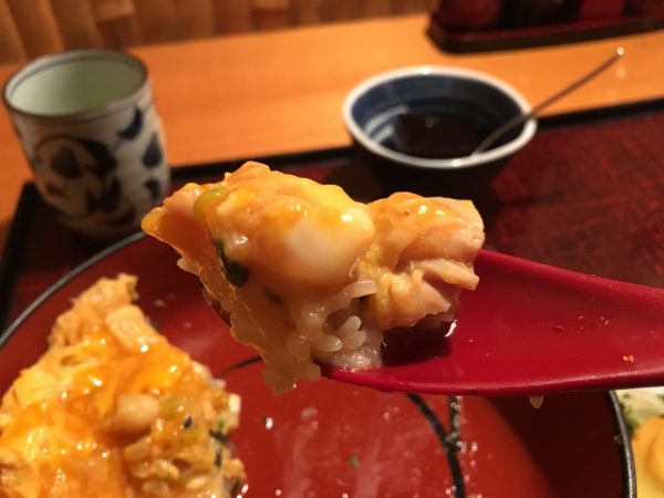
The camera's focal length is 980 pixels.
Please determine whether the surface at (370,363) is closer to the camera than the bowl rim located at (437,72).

yes

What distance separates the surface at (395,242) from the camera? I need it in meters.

0.387 meters

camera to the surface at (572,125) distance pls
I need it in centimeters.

60.3 centimeters

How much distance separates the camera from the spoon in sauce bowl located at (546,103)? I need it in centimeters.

54.4 centimeters

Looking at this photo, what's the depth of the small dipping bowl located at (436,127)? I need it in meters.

0.565 meters

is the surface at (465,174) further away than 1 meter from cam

no

